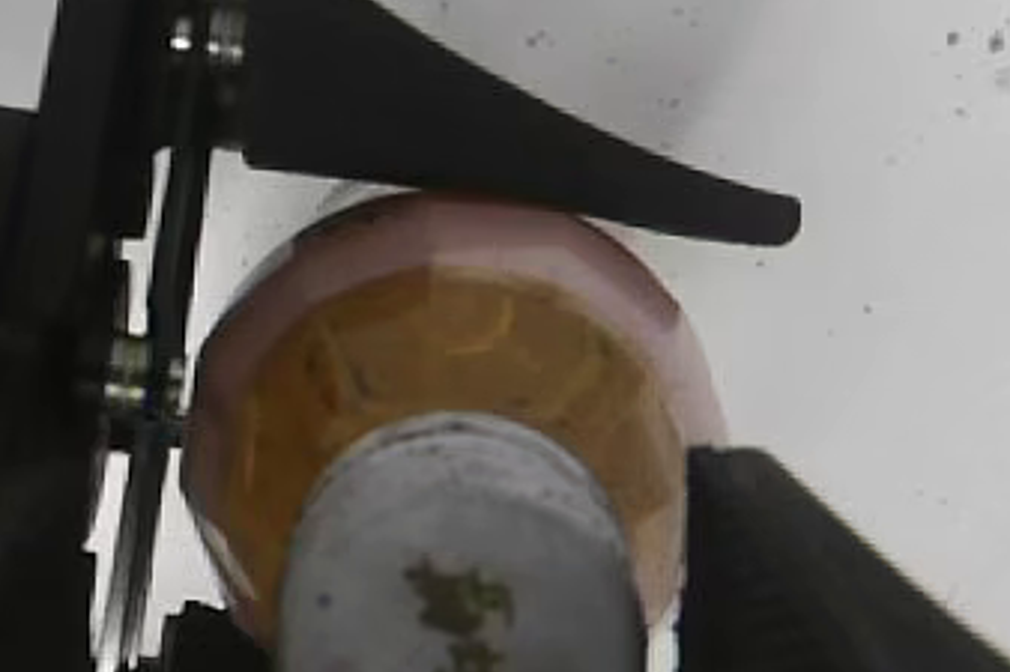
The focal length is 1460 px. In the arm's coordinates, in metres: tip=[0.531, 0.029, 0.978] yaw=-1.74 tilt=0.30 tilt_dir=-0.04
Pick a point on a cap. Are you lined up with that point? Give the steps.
Cap: pixel (461, 628)
Going straight down, the gripper lands at: (390, 565)
Error right in the picture ≈ 0.006 m
Error up in the picture ≈ -0.002 m
Picture right, in the arm's axes = (cos(yaw), sin(yaw)) = (cos(-1.74), sin(-1.74)) = (-0.168, -0.986)
Picture up, in the arm's axes = (-sin(yaw), cos(yaw)) = (0.986, -0.168)
Move = error right * picture right + error up * picture up = 0.006 * (-0.168, -0.986) + (-0.002) * (0.986, -0.168) = (-0.003, -0.006) m
Target = tip + move = (0.531, 0.029) + (-0.003, -0.006) = (0.528, 0.023) m
Distance to move = sqrt((-0.003)^2 + (-0.006)^2) = 0.007 m
Lined up (within 0.02 m)? 0.007 < 0.02, so yes
